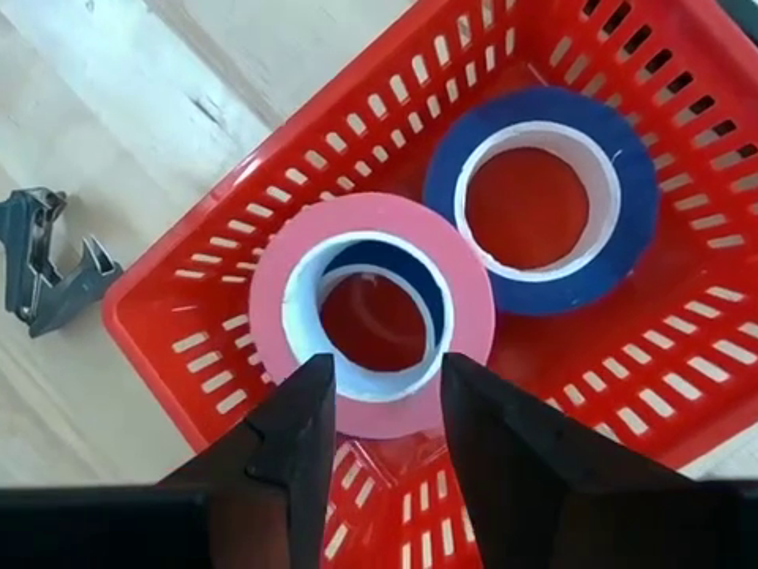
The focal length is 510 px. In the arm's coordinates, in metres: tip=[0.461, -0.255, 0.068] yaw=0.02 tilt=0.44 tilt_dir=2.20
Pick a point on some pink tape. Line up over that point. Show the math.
Pink tape: pixel (466, 335)
Going straight down, the gripper lands at: (406, 358)
Error right in the image ≈ 0.015 m
Error up in the image ≈ 0.008 m
Image right, in the arm's axes = (cos(yaw), sin(yaw)) = (cos(0.02), sin(0.02)) = (1.000, 0.020)
Image up, in the arm's axes = (-sin(yaw), cos(yaw)) = (-0.020, 1.000)
Move = error right × image right + error up × image up = 0.015 × (1.000, 0.020) + 0.008 × (-0.020, 1.000) = (0.015, 0.008) m
Target = tip + move = (0.461, -0.255) + (0.015, 0.008) = (0.476, -0.247) m
Length of the move = √(0.015² + 0.008²) = 0.017 m
Lined up before the move (within 0.02 m)? 0.017 < 0.02, so yes
